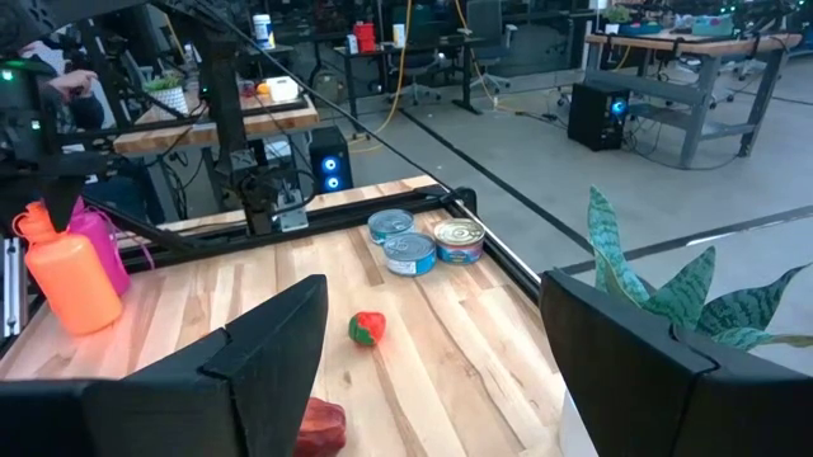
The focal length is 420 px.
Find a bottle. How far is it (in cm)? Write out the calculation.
Pixel: (64, 264)
Edge pixels: (30, 205), (101, 328)
Apparent size = sqrt((101 - 30)^2 + (328 - 205)^2) = 142 px
Real size: about 19.3 cm
Depth = focal length * real size / apparent size = 420 * 19.3 / 142 = 57.1 cm
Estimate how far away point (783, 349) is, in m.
1.56
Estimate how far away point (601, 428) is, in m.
0.08
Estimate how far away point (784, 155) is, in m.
3.14
